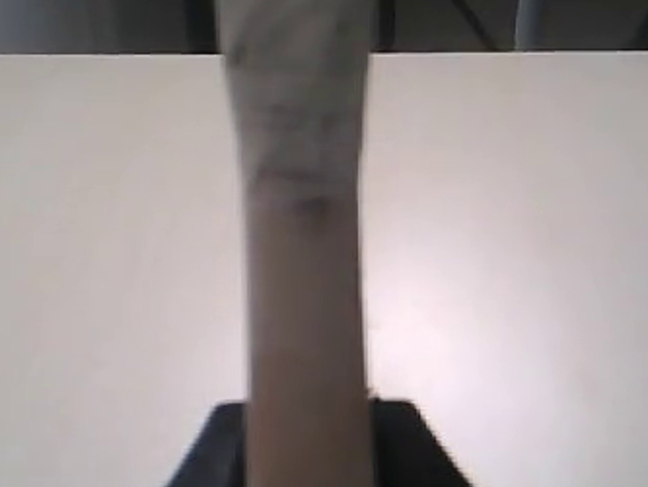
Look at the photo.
- point x=501, y=417 vs point x=320, y=258, which is further away
= point x=501, y=417
- Depth to the brush located at x=308, y=281, please. Use centimetres. Leave out the unit.
= 9.1
- What's the distance from my viewpoint to point x=647, y=437 in centimetres? Leave out the unit.
= 45.1
- need distance the brush located at x=308, y=281 to point x=510, y=143
Use centimetres. Leave out the unit.
= 63.6
- How much farther into the scene does point x=458, y=57 lie than point x=510, y=143 in centimetres? Leave out the unit.
= 14.4
- What's the z-distance of point x=647, y=279 from the camera in centimetres? Leave out the unit.
= 55.9
